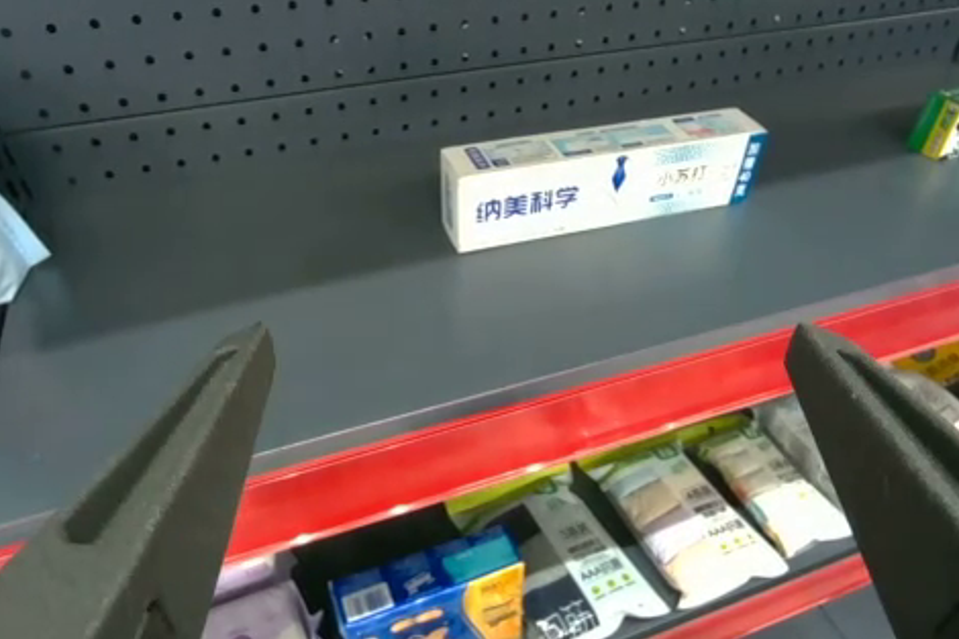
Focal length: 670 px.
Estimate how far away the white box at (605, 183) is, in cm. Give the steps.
Real size ~ 6.6 cm
Opposite edges: (597, 126), (611, 225)
Apparent size = sqrt((611 - 597)**2 + (225 - 126)**2) = 100 px
Depth = focal length * real size / apparent size = 670 * 6.6 / 100 = 44.2 cm
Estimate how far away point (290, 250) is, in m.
0.444
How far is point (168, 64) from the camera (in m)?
0.464
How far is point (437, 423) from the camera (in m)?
0.336
